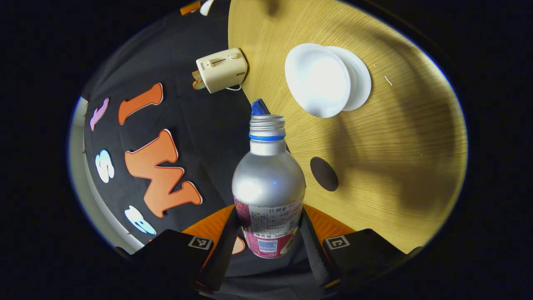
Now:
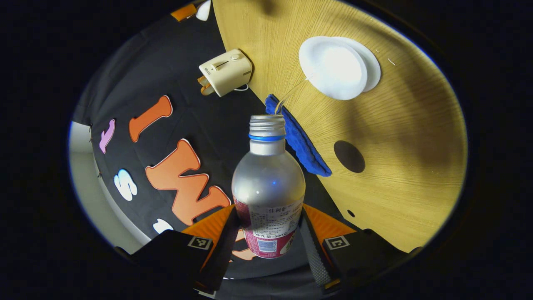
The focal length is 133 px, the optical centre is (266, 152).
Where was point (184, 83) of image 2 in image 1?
[180, 74]
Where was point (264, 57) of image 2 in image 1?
[260, 60]
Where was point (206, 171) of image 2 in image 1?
[182, 165]
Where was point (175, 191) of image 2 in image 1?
[150, 180]
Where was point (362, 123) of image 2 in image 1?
[341, 144]
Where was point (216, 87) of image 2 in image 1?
[207, 83]
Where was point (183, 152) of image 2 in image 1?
[163, 143]
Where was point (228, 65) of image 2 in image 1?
[224, 63]
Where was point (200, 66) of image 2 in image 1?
[197, 60]
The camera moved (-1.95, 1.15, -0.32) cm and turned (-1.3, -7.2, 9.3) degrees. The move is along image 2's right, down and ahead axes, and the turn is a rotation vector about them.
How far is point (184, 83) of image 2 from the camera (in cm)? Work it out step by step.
Match in image 1: (180, 74)
Lens distortion: too large to triangulate
Depth ≈ 42.8 cm
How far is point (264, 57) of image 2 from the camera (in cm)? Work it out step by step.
Match in image 1: (260, 60)
Lens distortion: too large to triangulate
Depth ≈ 26.5 cm
